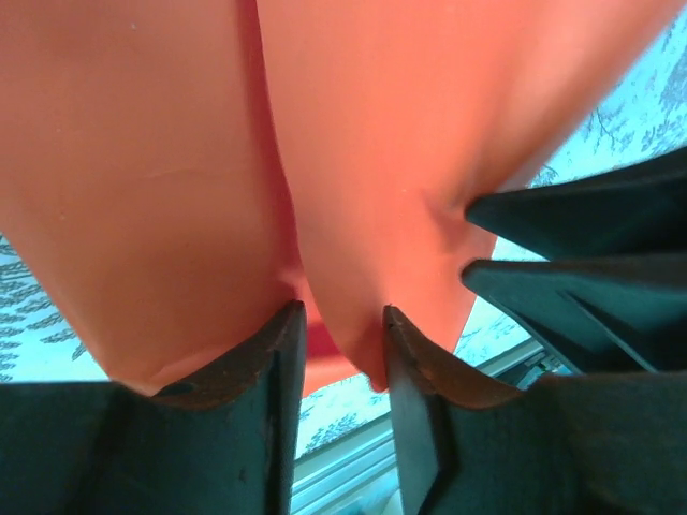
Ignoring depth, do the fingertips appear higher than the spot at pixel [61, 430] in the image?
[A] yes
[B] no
A
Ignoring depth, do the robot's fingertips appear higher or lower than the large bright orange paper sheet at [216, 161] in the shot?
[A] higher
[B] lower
B
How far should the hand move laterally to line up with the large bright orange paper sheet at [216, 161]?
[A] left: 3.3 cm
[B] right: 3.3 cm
A
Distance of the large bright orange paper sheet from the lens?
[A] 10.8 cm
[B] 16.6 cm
A
